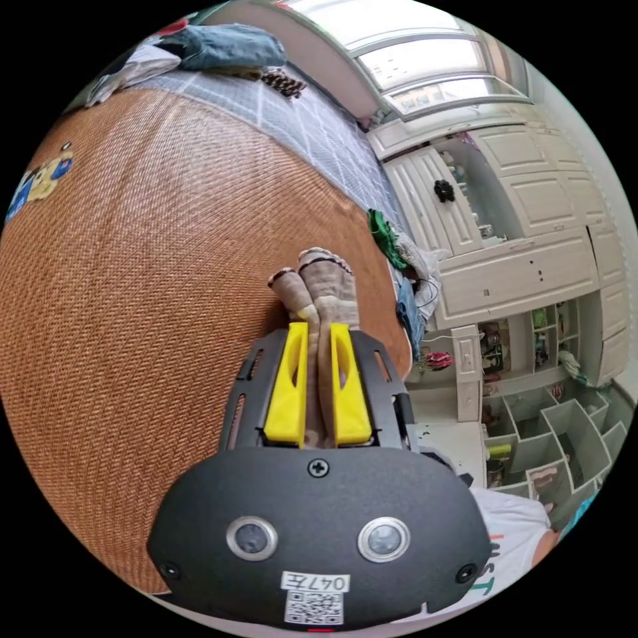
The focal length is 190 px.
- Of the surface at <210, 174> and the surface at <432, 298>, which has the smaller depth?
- The surface at <210, 174>.
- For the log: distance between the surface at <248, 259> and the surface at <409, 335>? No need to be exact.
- ~1111 millimetres.
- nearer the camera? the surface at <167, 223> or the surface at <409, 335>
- The surface at <167, 223>.
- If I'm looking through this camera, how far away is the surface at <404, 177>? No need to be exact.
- ~1739 millimetres.
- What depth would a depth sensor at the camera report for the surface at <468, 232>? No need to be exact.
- ~1497 millimetres.
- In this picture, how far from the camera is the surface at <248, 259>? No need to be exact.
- ~290 millimetres.
